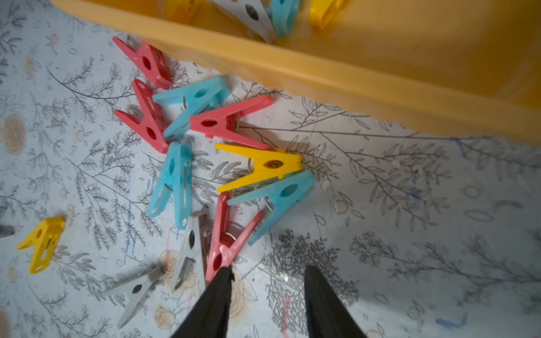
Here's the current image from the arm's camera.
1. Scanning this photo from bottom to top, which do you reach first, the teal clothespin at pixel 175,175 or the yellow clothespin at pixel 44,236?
The yellow clothespin.
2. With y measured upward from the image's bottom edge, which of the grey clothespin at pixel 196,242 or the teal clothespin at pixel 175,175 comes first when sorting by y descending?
The teal clothespin.
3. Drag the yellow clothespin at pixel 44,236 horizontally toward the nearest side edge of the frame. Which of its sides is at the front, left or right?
Left.
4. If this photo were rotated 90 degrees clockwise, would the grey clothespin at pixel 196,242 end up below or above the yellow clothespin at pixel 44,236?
Below.
